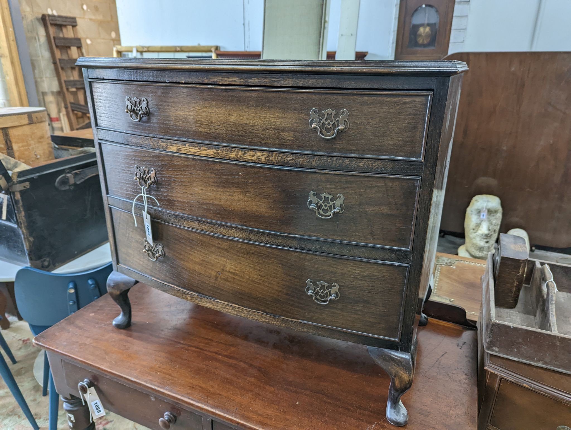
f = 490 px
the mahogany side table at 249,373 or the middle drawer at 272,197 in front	middle drawer
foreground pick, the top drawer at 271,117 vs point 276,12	top drawer at 271,117
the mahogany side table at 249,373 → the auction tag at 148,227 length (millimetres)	408
